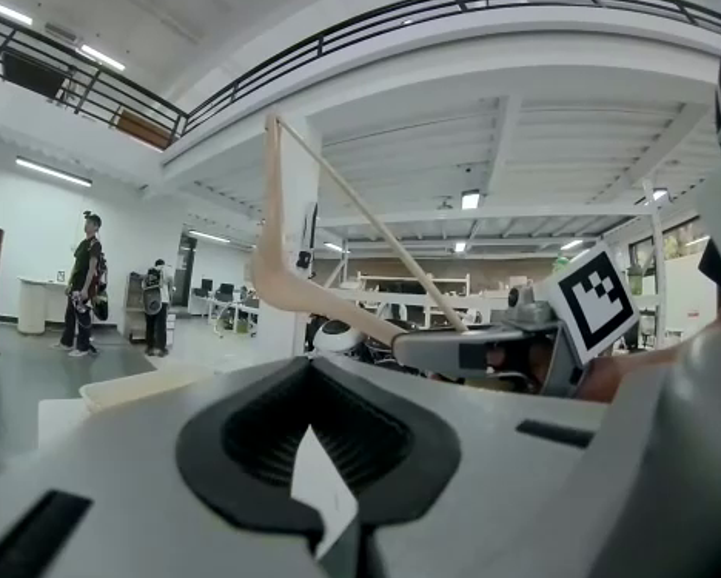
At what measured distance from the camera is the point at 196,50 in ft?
8.17

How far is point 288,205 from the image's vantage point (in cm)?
137.5

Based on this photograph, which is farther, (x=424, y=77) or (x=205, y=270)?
(x=205, y=270)

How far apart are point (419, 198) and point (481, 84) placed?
2.35 metres

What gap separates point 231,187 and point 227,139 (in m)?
1.61

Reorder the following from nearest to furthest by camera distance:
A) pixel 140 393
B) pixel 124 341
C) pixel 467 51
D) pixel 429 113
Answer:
1. pixel 140 393
2. pixel 467 51
3. pixel 429 113
4. pixel 124 341

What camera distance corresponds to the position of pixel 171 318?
345.9cm

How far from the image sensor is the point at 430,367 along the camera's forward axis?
0.602 feet

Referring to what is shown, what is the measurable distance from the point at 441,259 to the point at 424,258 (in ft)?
1.40

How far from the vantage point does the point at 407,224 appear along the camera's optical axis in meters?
1.37

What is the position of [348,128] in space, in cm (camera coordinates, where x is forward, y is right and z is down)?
(189.2, -5.4, -150.6)

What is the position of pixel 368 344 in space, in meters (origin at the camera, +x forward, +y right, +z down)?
(1.286, 0.049, 0.301)

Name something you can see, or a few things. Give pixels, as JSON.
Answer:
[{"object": "hanger", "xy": [278, 262]}]

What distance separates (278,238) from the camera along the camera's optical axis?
0.780 feet

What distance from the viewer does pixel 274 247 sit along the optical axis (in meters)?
0.24

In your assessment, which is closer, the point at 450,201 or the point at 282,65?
the point at 282,65

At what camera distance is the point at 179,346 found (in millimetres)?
3536

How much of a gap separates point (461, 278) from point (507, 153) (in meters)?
4.27
